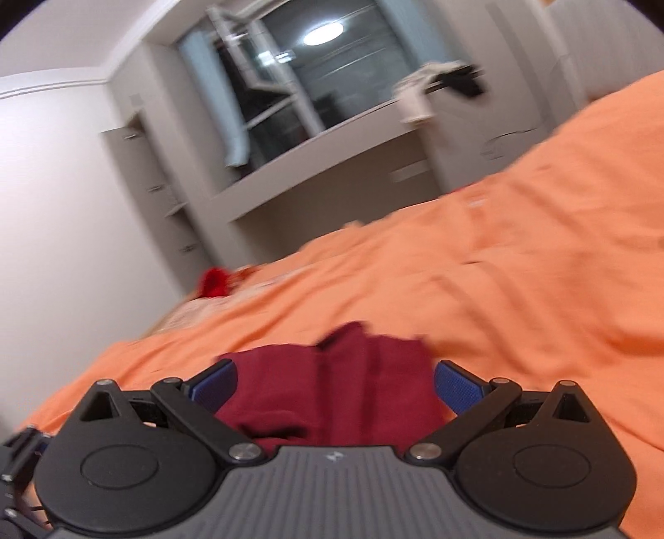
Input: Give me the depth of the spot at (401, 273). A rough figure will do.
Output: I'd estimate 0.4 metres.
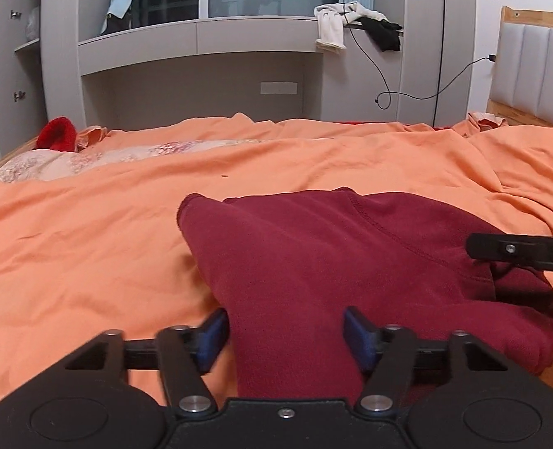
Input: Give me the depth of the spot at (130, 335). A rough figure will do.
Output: I'd estimate 0.2 metres.
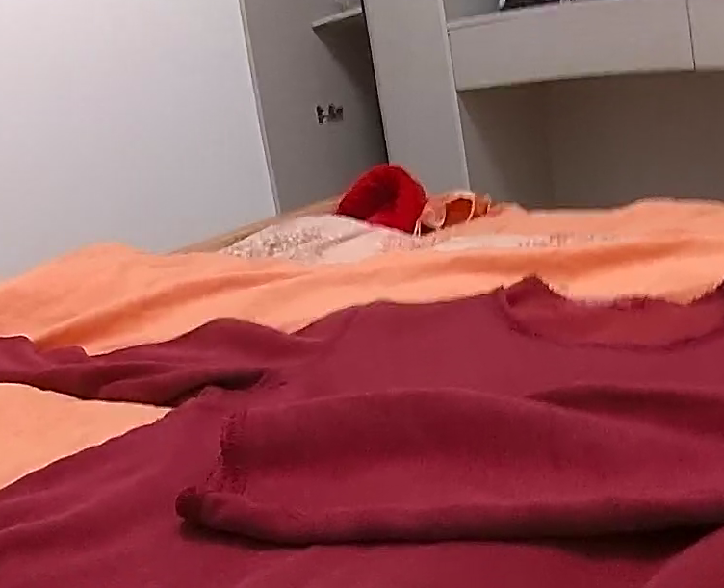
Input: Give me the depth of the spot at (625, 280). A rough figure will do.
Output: I'd estimate 0.5 metres.
